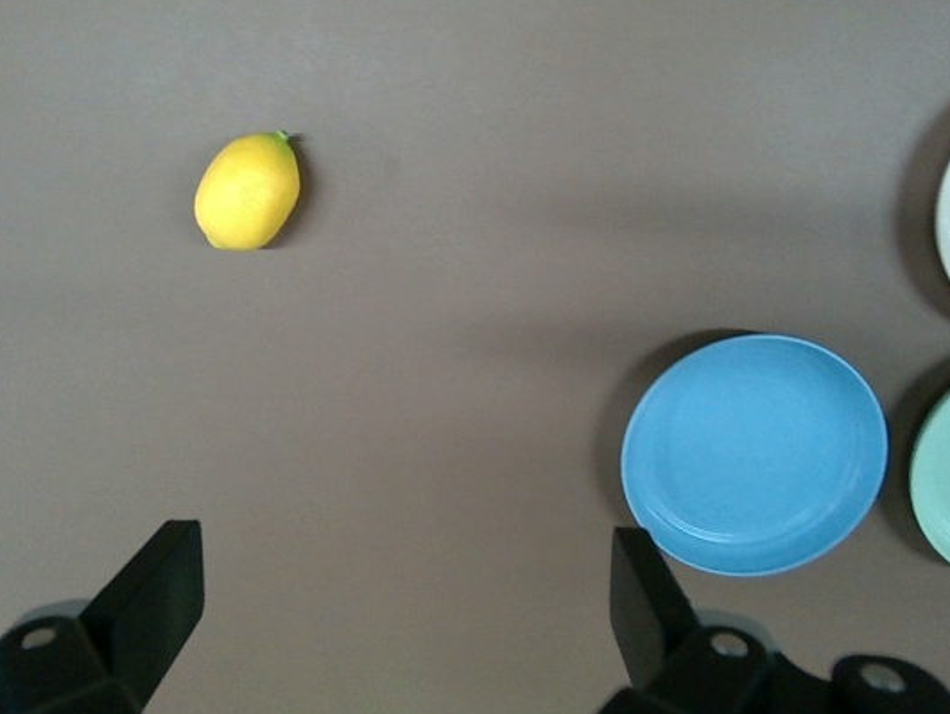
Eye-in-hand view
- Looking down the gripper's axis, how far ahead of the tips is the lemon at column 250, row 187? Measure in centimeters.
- approximately 31.8 cm
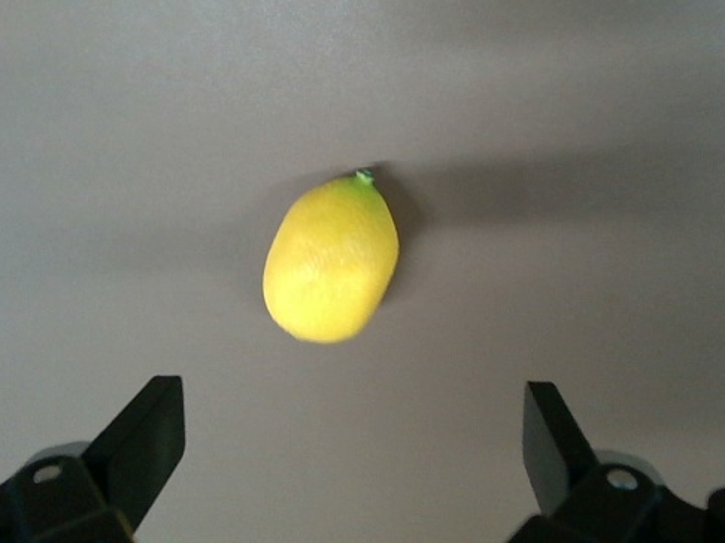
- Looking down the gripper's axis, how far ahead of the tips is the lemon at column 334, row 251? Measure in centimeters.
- approximately 11.5 cm
